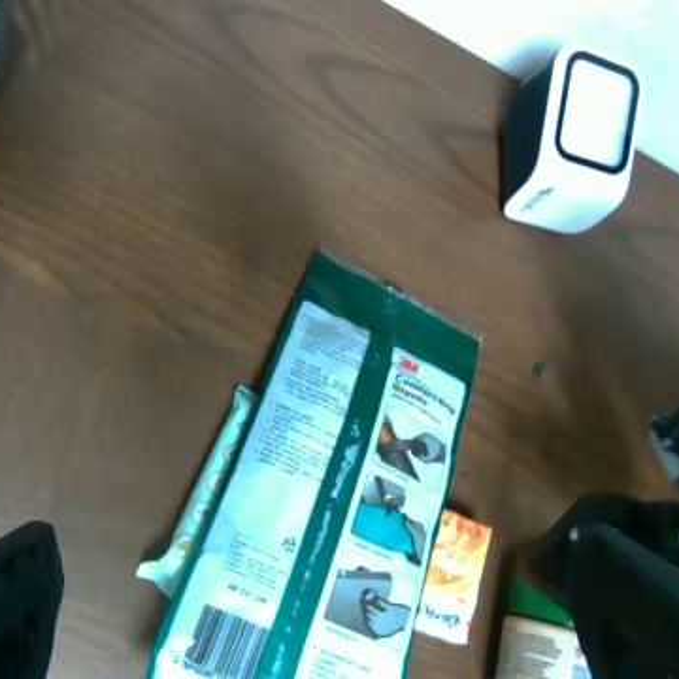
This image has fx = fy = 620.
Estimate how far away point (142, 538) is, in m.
0.350
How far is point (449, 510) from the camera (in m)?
0.424
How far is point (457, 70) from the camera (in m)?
0.540
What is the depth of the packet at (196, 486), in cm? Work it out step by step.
True span ≈ 12.5 cm
Endpoints: (155, 582), (241, 385)
Span in the image = √((241 - 155)² + (582 - 385)²) = 215 px
Distance = focal length · true span / span in the image = 620 · 12.5 / 215 = 36.0 cm
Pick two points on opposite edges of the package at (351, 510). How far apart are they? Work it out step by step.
True span ≈ 12.8 cm
Endpoints: (235, 464), (431, 543)
Span in the image = √((431 - 235)² + (543 - 464)²) = 211 px
